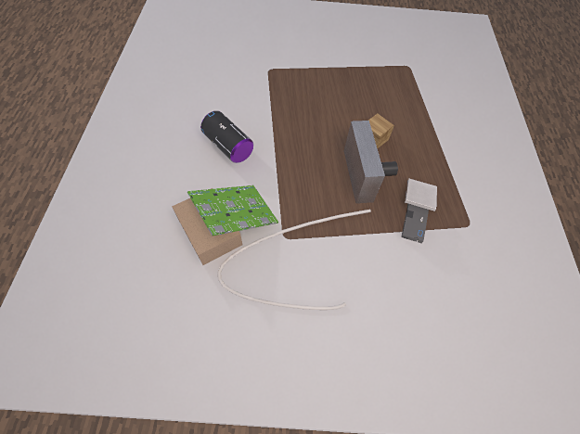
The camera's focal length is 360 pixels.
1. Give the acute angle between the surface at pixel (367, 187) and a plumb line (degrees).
0
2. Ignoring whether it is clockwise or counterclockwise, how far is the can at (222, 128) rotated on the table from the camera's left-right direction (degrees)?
48
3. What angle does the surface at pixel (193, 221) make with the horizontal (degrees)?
0
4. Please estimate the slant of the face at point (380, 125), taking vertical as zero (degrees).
90
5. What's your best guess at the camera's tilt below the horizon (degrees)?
60
